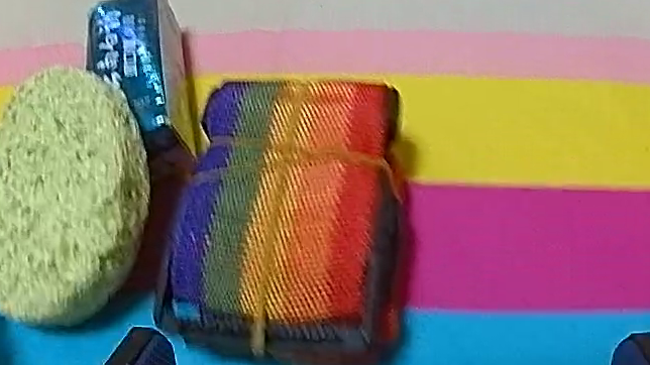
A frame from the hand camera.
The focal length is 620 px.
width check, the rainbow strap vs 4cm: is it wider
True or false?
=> true
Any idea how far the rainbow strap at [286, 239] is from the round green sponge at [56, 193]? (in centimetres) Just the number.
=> 7.2
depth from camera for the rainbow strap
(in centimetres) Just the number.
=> 14.8
